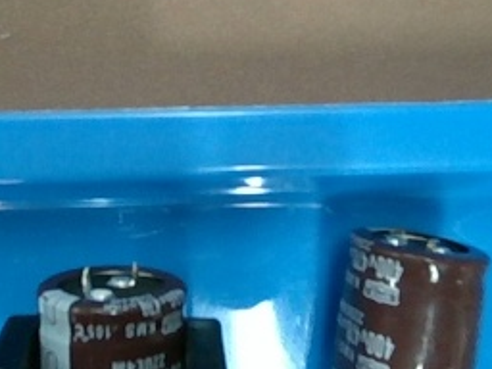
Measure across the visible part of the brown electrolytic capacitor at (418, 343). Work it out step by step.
True span ≈ 2.9 cm
Edge pixels: (336, 332), (475, 351)
Span in pixels = sqrt((475 - 336)^2 + (351 - 332)^2) = 140 px
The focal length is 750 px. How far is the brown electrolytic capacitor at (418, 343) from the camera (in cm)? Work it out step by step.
Depth = focal length * true span / span in pixels = 750 * 2.9 / 140 = 15.5 cm
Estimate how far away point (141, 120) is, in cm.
14.6
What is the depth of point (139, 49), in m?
0.18
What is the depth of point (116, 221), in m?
0.18
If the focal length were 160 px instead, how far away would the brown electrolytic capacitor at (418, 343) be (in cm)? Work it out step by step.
Depth = focal length * true span / span in pixels = 160 * 2.9 / 140 = 3.3 cm
